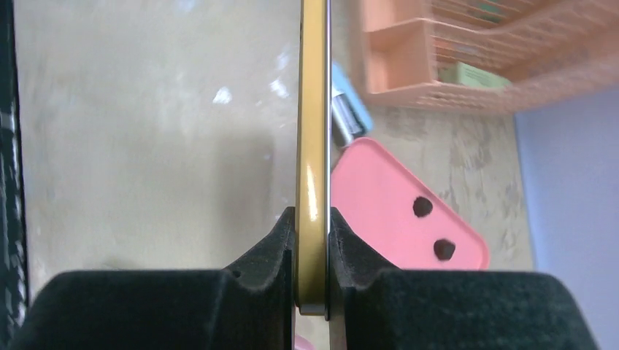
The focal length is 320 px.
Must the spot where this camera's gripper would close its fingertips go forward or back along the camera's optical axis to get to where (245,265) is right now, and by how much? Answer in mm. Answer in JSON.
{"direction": "back", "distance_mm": 70}

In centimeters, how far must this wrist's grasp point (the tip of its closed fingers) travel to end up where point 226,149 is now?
23.8

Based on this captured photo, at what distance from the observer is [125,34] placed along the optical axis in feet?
1.087

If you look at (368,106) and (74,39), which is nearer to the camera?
(74,39)

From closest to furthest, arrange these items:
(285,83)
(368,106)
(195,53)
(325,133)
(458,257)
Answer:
(325,133), (195,53), (285,83), (368,106), (458,257)

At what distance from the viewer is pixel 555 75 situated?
38.8cm

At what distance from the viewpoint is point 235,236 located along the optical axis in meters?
0.353

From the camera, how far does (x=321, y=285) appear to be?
0.103 meters

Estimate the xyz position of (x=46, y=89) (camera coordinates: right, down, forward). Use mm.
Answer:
(-257, -87, 299)

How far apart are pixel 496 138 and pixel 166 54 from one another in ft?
1.717

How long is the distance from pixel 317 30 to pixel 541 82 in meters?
0.421

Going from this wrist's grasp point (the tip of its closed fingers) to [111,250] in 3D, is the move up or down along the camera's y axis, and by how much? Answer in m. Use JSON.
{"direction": "down", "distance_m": 0.053}

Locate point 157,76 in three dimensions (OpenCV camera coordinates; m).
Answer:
(-0.170, -0.112, 0.339)

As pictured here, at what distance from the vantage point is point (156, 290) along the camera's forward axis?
33mm

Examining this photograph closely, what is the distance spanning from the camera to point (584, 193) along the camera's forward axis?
1.696 feet

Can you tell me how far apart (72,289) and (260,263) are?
0.165 feet

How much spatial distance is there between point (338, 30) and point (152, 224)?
1.125ft

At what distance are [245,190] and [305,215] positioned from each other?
0.266 meters

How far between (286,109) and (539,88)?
1.144 feet

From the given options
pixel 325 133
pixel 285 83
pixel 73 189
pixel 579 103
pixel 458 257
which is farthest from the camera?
pixel 579 103

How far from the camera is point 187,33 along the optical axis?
357 mm

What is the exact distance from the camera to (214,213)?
348 mm

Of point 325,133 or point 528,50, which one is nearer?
point 325,133

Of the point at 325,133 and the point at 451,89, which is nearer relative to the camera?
the point at 325,133

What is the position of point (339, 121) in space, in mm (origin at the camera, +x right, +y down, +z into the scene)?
(29, -73, 391)

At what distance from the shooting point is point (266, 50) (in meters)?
0.393

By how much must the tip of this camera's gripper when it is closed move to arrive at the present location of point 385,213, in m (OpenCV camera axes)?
(0.097, 0.030, 0.284)
